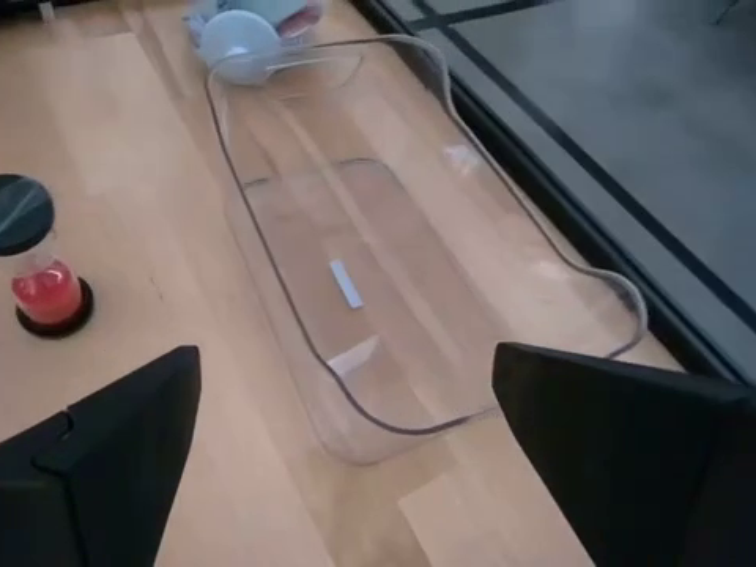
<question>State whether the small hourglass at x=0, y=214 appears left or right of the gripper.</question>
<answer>left</answer>
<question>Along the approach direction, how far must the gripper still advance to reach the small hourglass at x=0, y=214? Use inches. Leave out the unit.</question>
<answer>5.7</answer>
